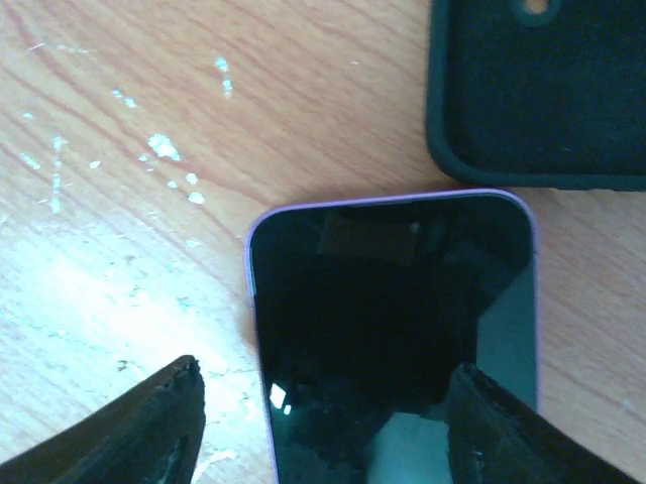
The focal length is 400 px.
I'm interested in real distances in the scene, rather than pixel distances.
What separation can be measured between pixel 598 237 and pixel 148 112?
124 millimetres

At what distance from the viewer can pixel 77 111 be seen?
109mm

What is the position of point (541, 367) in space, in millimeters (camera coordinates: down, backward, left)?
(35, -107, -60)

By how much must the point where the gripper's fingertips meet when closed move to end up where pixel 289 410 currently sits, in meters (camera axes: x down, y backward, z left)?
(0.015, -0.014, 0.011)

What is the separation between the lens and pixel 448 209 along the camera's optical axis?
0.310ft

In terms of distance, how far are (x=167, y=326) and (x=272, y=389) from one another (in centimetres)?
3.6

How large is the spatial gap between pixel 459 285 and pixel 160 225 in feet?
0.271

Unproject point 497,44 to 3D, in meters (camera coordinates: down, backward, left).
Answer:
(-0.046, -0.091, -0.041)

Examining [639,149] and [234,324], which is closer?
[639,149]

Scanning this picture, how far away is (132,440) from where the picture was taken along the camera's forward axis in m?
0.063

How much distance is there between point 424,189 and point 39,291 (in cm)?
11.7

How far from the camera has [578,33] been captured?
90 mm

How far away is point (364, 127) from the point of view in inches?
4.05

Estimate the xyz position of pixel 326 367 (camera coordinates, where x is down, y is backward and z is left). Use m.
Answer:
(0.035, -0.107, -0.001)

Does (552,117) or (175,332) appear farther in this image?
(175,332)

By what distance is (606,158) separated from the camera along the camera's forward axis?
91 millimetres

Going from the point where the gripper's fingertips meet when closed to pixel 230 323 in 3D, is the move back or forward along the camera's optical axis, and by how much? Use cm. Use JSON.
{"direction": "forward", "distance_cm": 1.8}

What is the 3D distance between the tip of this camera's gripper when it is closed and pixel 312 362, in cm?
1.2

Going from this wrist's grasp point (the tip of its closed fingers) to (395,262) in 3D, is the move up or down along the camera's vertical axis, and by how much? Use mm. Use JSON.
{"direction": "up", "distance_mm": 27}

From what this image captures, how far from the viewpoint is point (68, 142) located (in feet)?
0.364

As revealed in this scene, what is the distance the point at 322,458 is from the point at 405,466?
0.92 inches

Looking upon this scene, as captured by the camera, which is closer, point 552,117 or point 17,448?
point 552,117

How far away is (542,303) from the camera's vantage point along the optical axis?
10.5 cm

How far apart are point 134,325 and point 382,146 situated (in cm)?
8.8

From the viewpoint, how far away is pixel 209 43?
104 mm
